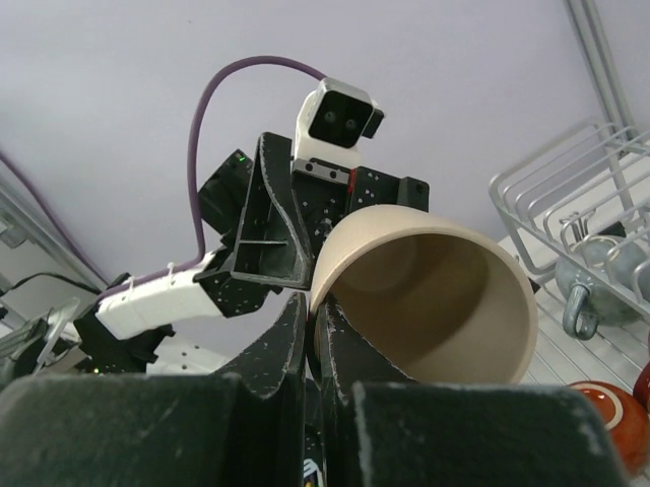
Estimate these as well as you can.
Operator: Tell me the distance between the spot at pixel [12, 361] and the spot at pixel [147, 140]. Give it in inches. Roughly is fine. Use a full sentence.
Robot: From the spot at pixel [12, 361] to the spot at pixel [147, 140] it is 17 inches.
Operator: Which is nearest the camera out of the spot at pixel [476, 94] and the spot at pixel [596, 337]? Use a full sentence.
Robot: Between the spot at pixel [476, 94] and the spot at pixel [596, 337], the lens is nearest to the spot at pixel [596, 337].
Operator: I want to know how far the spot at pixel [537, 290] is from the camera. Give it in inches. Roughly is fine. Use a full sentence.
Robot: The scene depth at the spot at pixel [537, 290] is 22 inches.
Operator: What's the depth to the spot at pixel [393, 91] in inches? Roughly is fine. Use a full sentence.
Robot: Seen from the camera, the spot at pixel [393, 91] lies at a depth of 28 inches.
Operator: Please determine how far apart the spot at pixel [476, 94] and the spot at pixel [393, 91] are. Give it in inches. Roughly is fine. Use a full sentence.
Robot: The 3D distance between the spot at pixel [476, 94] and the spot at pixel [393, 91] comes to 6 inches.
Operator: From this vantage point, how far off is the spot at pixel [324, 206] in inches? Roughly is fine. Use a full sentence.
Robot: In this image, the depth of the spot at pixel [324, 206] is roughly 12 inches.
